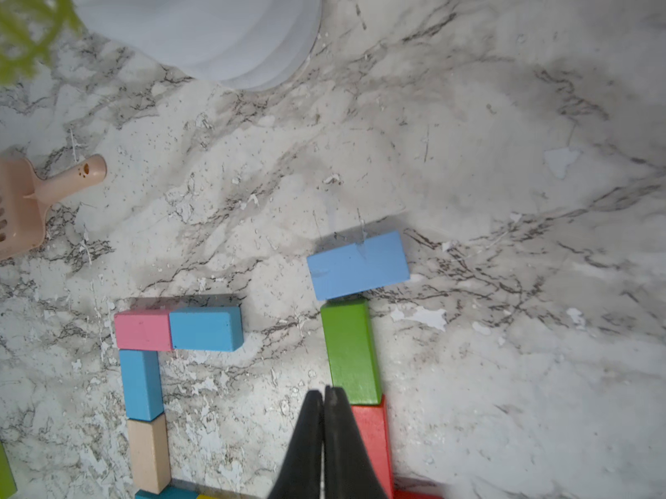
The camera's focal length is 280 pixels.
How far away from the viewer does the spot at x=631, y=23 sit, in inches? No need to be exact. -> 6 inches
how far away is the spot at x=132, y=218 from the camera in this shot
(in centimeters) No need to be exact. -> 24 centimeters
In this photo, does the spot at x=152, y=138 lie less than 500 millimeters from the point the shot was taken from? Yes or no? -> yes
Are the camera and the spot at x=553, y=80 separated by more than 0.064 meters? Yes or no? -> yes
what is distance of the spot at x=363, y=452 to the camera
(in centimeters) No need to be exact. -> 7 centimeters
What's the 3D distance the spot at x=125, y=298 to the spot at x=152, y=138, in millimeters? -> 136 millimeters
